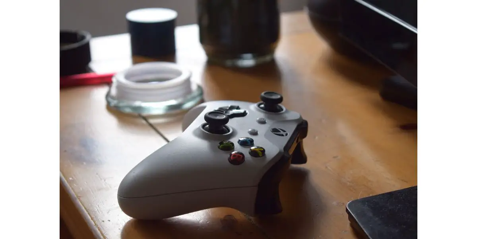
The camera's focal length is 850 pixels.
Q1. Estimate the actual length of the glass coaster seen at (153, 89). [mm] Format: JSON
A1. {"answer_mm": 83}

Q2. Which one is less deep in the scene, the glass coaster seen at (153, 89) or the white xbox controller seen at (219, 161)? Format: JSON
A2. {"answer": "white xbox controller"}

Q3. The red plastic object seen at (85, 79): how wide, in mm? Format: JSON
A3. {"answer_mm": 11}

